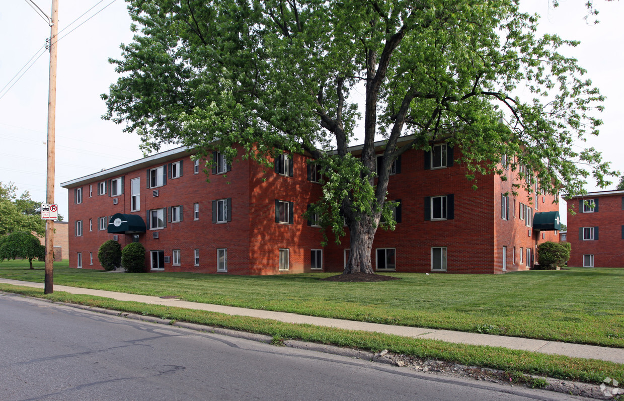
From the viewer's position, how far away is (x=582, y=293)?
1370cm

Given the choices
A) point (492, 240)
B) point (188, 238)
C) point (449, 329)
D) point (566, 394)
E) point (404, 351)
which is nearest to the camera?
point (566, 394)

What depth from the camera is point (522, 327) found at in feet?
25.9

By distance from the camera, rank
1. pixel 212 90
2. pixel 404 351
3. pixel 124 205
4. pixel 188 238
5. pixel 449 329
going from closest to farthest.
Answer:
pixel 404 351 < pixel 449 329 < pixel 212 90 < pixel 188 238 < pixel 124 205

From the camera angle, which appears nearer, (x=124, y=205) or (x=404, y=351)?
(x=404, y=351)

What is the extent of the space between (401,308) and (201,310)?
4.73 metres

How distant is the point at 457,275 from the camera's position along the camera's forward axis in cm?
2175

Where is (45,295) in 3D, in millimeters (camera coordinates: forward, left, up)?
(14484, 8580, -3062)

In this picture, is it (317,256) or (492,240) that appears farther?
(317,256)

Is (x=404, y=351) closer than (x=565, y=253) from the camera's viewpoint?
Yes

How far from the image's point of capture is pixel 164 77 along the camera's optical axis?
1861 centimetres

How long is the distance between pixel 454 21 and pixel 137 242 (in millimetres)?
25666

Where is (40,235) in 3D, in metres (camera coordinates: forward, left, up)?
(44.78, 27.08, -3.51)

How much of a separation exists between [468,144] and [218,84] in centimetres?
1144

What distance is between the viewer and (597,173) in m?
16.9

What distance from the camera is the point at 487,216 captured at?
77.1ft

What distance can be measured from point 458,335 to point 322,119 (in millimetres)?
15277

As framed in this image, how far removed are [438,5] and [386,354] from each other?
13.3 m

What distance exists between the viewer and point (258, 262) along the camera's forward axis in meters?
25.0

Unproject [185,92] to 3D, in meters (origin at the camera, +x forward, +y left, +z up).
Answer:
(19.47, 5.48, 4.66)

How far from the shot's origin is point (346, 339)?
283 inches

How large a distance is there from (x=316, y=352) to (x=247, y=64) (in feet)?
48.0

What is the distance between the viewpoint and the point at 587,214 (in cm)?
4291
